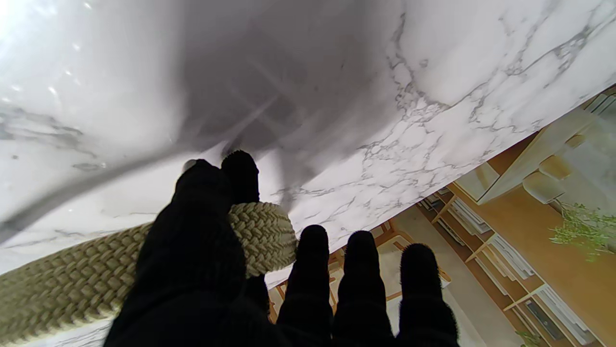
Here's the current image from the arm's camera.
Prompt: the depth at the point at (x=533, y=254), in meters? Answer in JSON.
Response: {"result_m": 0.559}

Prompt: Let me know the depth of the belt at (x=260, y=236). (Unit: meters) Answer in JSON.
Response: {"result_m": 0.108}

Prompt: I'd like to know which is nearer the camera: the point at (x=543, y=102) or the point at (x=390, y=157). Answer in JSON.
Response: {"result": "point at (x=390, y=157)"}

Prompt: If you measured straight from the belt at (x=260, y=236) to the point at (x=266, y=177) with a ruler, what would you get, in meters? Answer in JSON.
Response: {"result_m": 0.062}

